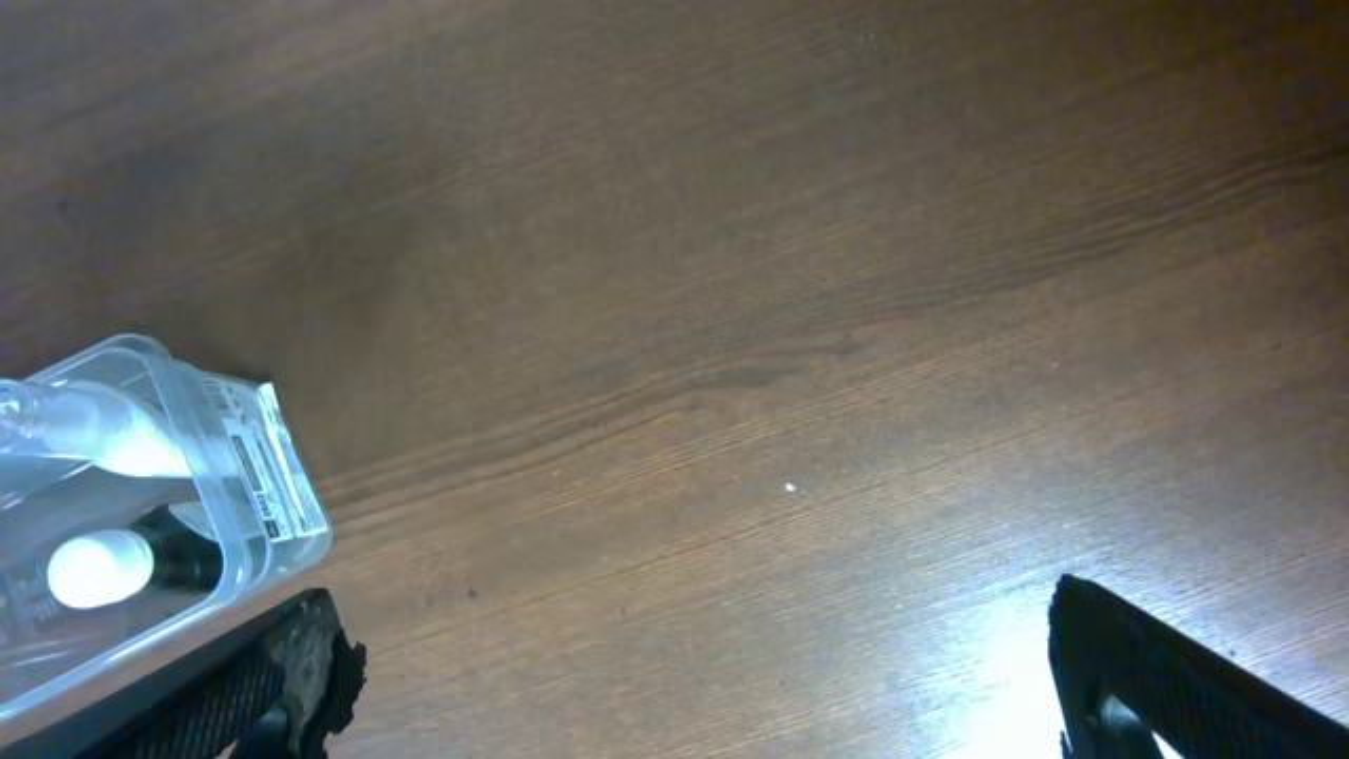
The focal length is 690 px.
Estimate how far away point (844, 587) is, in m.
0.377
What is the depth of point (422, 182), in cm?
41.5
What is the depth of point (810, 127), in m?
0.408
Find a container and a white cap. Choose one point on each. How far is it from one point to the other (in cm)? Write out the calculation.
Container: at (241, 496), depth ≈ 32.5 cm
White cap: at (100, 568), depth ≈ 28.1 cm
Offset across the image ≈ 3.9 cm
Depth offset = 32.5 − 28.1 = 4.4 cm
Distance = √(offset across the image² + depth offset²) = √(3.9² + 4.4²) = 5.9 cm
